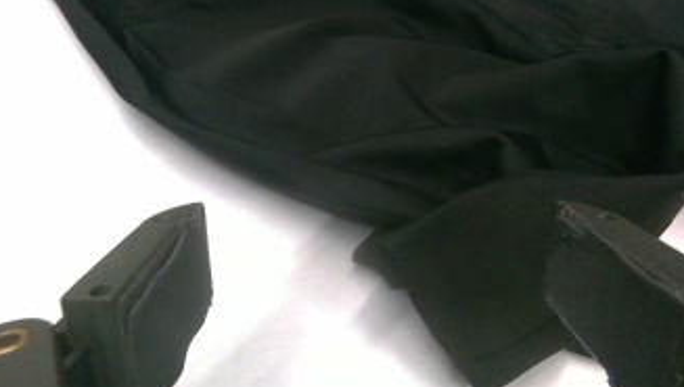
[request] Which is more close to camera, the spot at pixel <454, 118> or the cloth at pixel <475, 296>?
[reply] the cloth at pixel <475, 296>
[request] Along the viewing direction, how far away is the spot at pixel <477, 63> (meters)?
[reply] 0.203 meters
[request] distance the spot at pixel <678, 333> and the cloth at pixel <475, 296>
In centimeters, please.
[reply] 7.9 centimeters
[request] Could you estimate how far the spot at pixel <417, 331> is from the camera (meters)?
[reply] 0.143 meters
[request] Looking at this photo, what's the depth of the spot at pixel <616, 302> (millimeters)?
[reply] 77 millimeters
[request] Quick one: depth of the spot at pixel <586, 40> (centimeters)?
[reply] 23.1 centimeters
